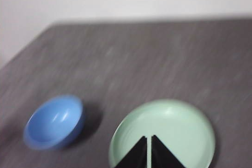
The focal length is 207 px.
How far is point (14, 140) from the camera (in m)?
0.533
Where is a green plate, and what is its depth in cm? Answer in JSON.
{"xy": [176, 130], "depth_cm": 43.1}
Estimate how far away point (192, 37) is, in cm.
63.8
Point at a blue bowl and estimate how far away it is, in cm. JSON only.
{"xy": [55, 122], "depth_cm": 51.9}
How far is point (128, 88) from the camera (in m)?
0.554
